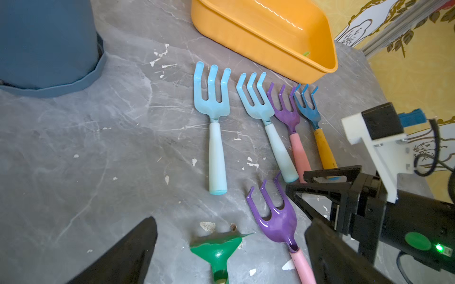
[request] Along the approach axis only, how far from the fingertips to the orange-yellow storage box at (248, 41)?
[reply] The along-axis distance from the fingertips to the orange-yellow storage box at (248, 41) works out to 29.9 cm.
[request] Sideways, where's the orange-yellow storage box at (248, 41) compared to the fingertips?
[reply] The side offset from the fingertips to the orange-yellow storage box at (248, 41) works out to 4.0 cm right.
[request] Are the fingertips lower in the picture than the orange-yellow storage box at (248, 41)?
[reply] Yes.
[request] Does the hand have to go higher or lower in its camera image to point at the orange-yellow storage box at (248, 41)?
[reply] Judging by the wrist camera, the tool tip reaches alignment with the orange-yellow storage box at (248, 41) by moving up.
